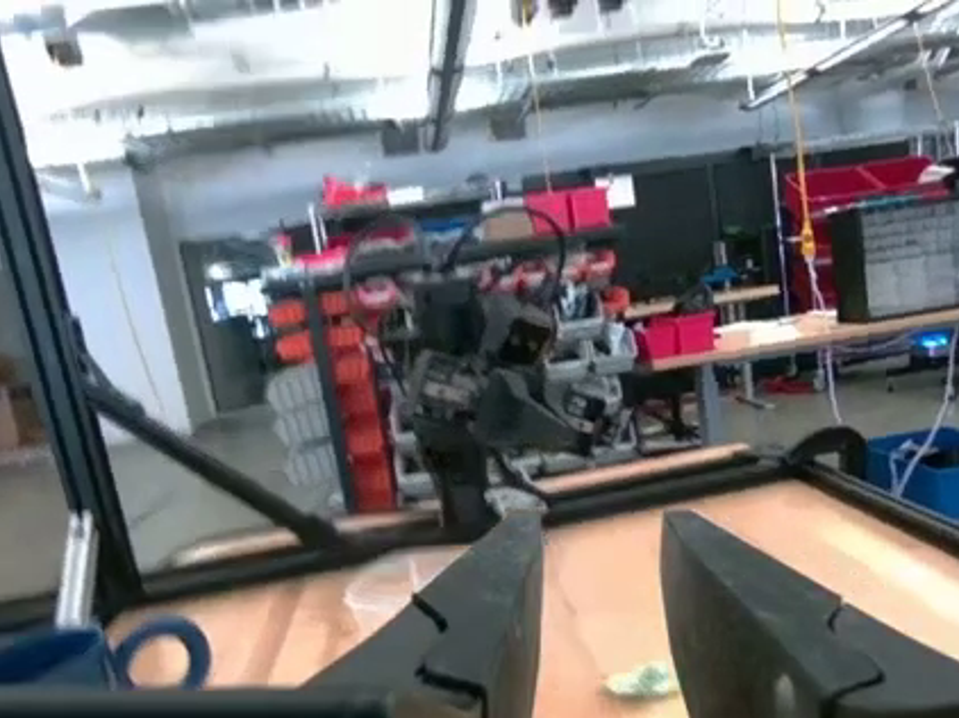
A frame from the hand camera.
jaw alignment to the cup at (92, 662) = 27.4 cm left, 24.0 cm down
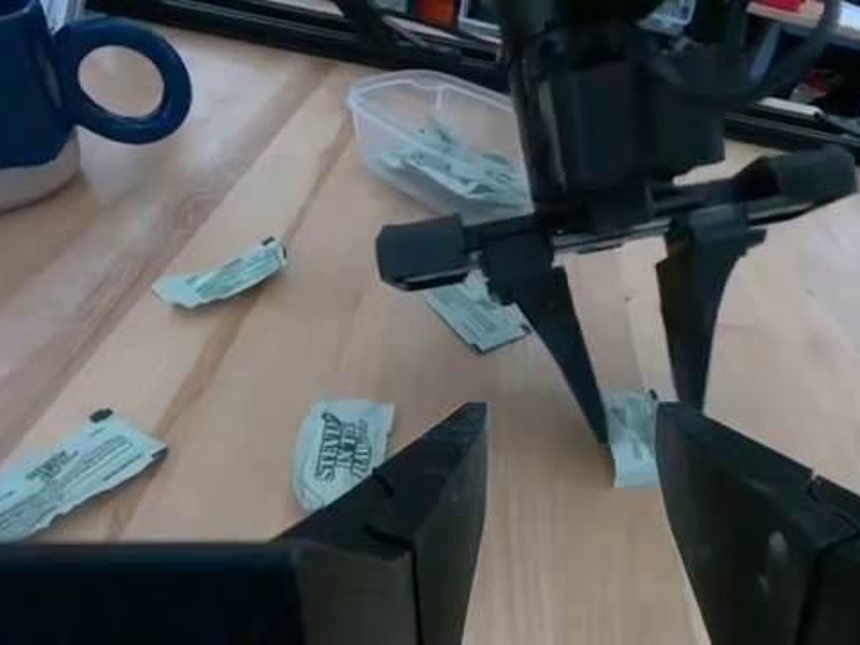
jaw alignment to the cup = 24.1 cm left, 5.8 cm up
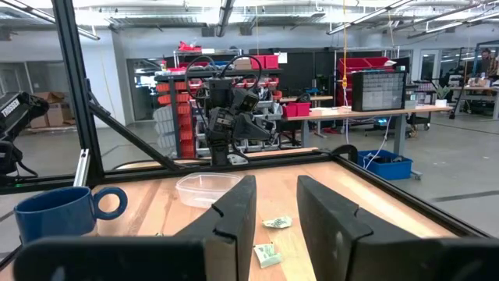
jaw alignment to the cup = 31.1 cm left, 18.7 cm down
